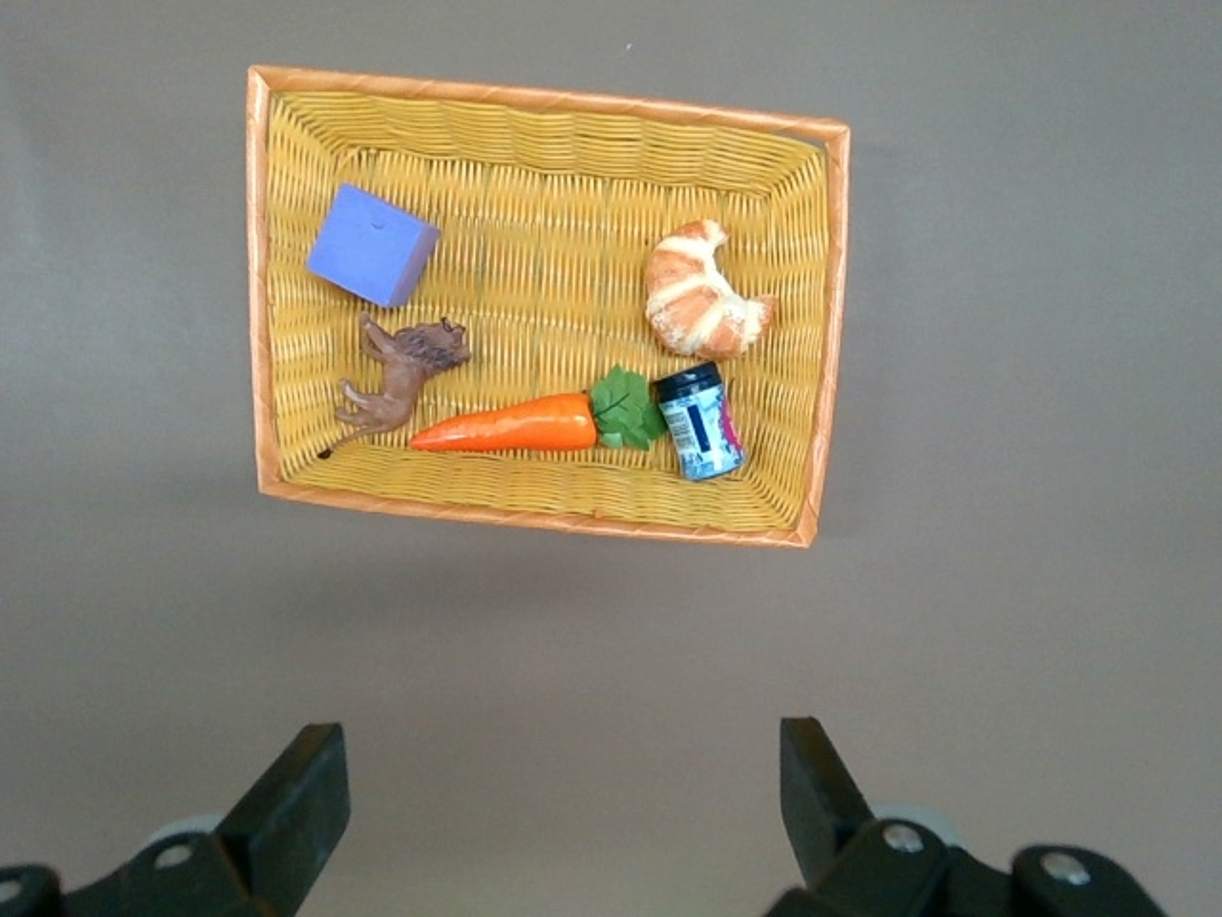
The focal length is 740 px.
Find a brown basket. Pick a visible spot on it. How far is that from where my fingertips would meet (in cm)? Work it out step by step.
Where the fingertips would meet: at (566, 730), depth ~ 16.4 cm
Brown basket: at (548, 190), depth ~ 53.8 cm
Forward = object depth - fingertip depth = 53.8 - 16.4 = 37.4 cm
Right of the fingertips ~ -3.8 cm
Down from the fingertips ~ -25.8 cm
Straight-line distance = sqrt(forward**2 + right**2 + down**2) = sqrt(37.4**2 + (-3.8)**2 + (-25.8)**2) = 45.6 cm
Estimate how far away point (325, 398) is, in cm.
54.3
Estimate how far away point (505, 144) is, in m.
0.509
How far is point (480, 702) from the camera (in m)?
0.597
